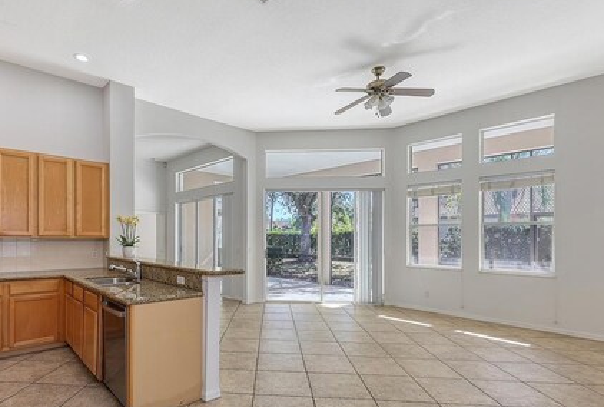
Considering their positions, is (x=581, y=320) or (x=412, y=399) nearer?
(x=412, y=399)

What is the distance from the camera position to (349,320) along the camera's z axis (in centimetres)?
532

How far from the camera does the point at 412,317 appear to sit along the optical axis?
18.8 feet

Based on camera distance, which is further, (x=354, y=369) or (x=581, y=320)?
(x=581, y=320)

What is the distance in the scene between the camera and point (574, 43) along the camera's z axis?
4224 millimetres

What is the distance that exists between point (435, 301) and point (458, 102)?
328cm

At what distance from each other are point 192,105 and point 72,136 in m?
1.82

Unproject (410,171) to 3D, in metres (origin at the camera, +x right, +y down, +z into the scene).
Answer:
(1.87, -0.56, 6.63)

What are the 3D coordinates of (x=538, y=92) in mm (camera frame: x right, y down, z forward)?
(3245, -1539, 5518)

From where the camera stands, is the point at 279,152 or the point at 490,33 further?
the point at 279,152

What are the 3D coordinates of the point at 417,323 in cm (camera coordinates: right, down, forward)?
(167, 184, 536)

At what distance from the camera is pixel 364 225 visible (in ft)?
22.4

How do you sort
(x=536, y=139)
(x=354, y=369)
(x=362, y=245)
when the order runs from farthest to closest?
1. (x=362, y=245)
2. (x=536, y=139)
3. (x=354, y=369)

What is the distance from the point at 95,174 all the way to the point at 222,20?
8.10 feet

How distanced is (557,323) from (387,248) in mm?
2561

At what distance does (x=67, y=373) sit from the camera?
269 cm

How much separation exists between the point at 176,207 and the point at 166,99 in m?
3.79

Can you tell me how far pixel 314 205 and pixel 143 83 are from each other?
12.4 ft

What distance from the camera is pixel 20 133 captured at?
3573 mm

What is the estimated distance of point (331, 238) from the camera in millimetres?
6796

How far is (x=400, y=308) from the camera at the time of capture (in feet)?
20.9

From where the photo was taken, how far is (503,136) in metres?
5.92

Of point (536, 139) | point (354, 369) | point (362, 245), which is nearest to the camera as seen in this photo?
point (354, 369)
